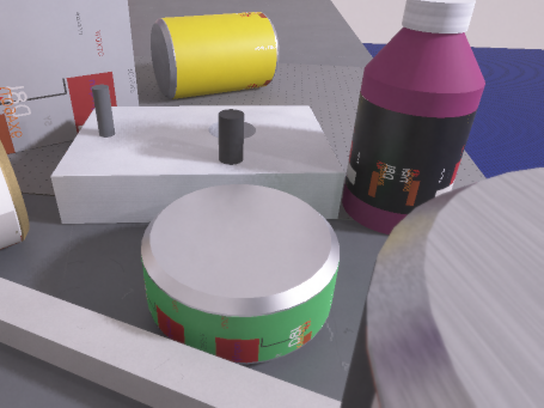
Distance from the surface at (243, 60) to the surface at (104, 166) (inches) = 8
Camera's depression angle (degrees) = 34
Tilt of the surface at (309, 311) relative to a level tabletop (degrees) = 90
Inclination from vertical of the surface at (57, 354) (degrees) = 0
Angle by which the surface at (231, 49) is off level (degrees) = 70
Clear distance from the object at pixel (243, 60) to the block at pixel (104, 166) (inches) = 3
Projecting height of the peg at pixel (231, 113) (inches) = 1
